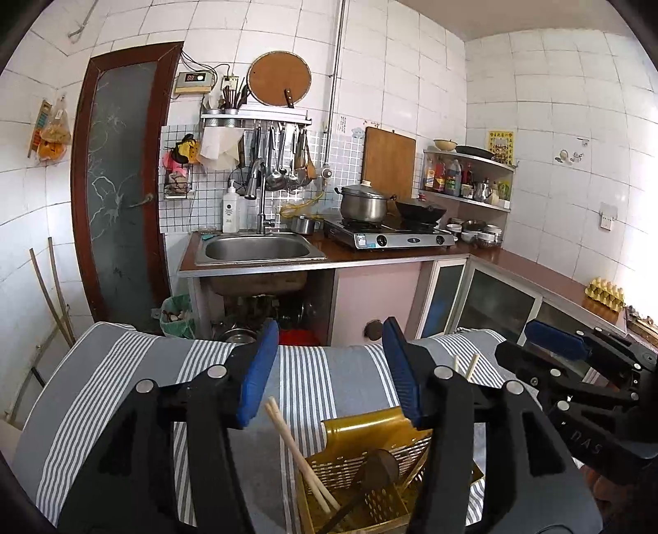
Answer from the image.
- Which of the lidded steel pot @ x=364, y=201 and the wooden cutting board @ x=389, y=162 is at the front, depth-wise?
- The lidded steel pot
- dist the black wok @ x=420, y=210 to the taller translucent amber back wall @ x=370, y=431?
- 133.7 cm
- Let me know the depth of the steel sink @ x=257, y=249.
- 111.5 cm
